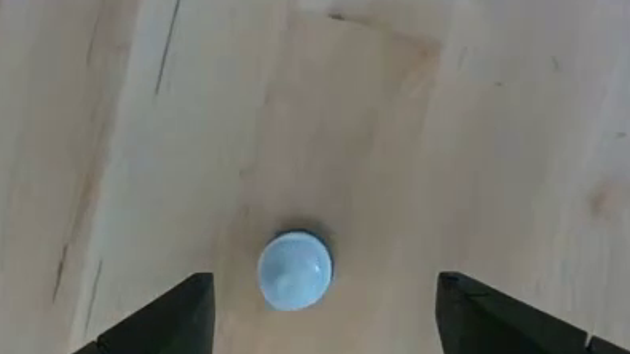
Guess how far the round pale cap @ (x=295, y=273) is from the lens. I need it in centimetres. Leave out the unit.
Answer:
11.2
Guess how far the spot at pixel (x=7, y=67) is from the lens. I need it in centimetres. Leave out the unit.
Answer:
15.8
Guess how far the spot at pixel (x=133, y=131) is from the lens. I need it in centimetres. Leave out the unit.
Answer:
15.6
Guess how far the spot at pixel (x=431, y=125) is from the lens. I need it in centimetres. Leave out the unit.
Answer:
15.1
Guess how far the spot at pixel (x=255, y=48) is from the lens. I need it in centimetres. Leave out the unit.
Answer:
15.4
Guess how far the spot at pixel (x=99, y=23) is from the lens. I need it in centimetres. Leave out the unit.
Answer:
15.7
